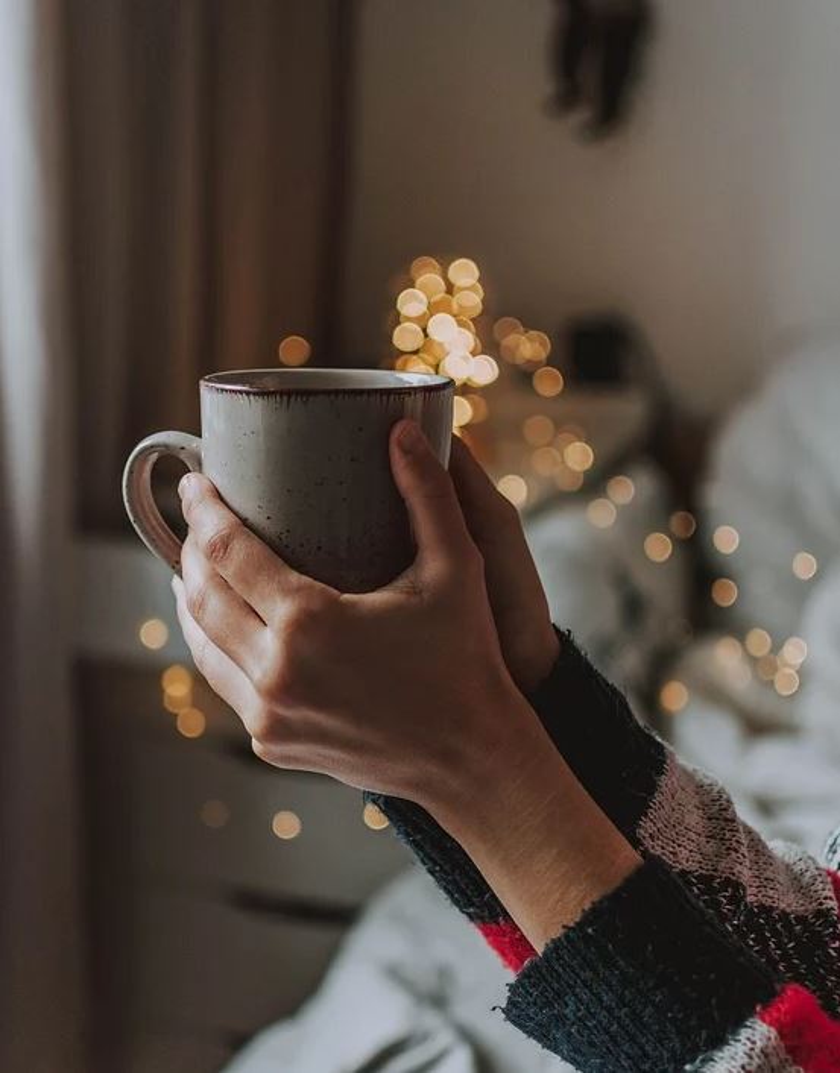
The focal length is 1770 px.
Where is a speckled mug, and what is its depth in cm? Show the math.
Location: (303, 466)
Endpoints: (123, 475), (448, 457)
Size in pixels = √((448 − 123)² + (475 − 457)²) = 325 px
Physical size ≈ 11.3 cm
Depth = focal length × physical size / size in pixels = 1770 × 11.3 / 325 = 61.5 cm
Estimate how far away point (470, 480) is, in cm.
68.7
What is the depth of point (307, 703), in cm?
58.0
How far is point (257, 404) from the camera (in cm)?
60.5
